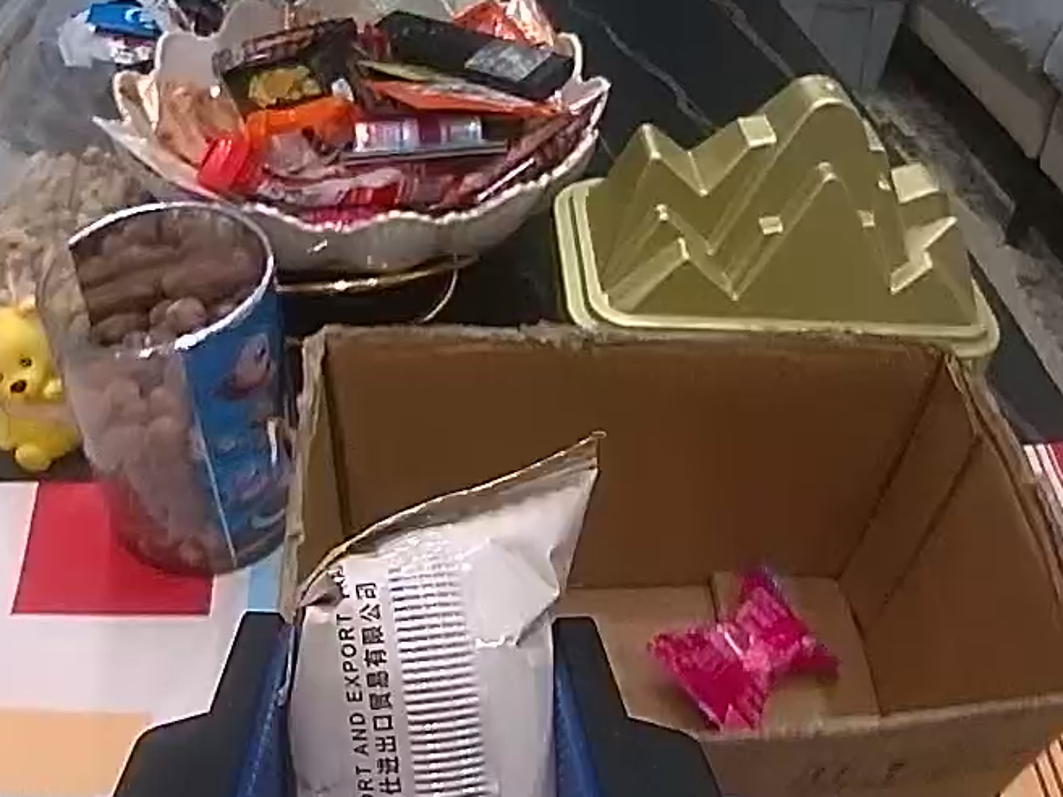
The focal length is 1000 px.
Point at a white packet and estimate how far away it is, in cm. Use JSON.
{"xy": [423, 662], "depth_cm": 9.8}
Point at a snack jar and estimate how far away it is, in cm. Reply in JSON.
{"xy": [170, 464], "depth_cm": 39.8}
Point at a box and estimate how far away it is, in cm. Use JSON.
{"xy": [853, 464], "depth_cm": 37.0}
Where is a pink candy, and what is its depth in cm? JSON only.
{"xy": [728, 662], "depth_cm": 36.3}
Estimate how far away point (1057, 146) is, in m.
1.161
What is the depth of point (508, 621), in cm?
10.3
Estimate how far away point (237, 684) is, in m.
0.101
